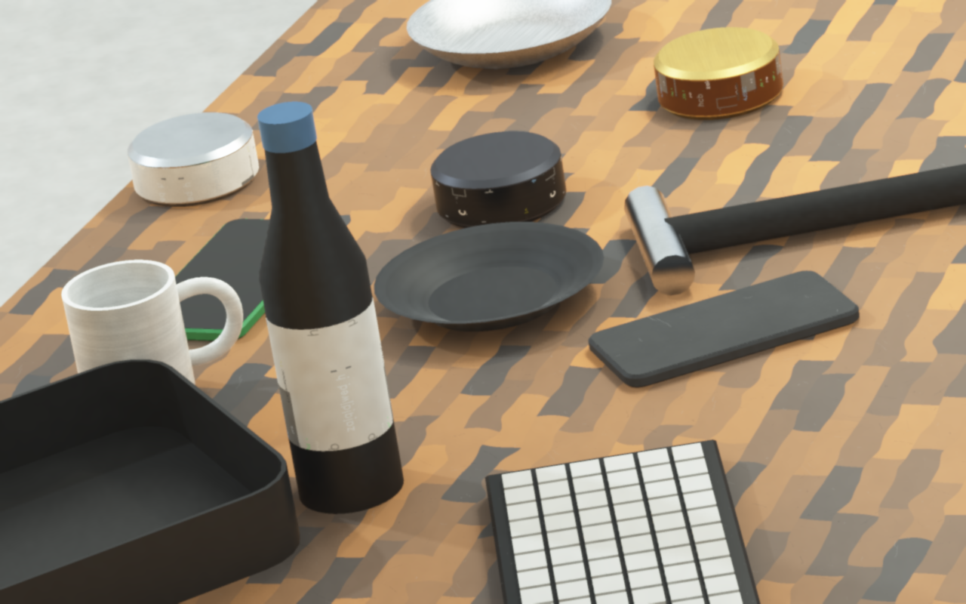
(1) The can @ [718, 73]: how wide (metres)?
Solution: About 0.08 meters.
(2) Length of the straight line joining the phone @ [722, 328] and the can @ [718, 73] (metres)?
Solution: About 0.34 meters.
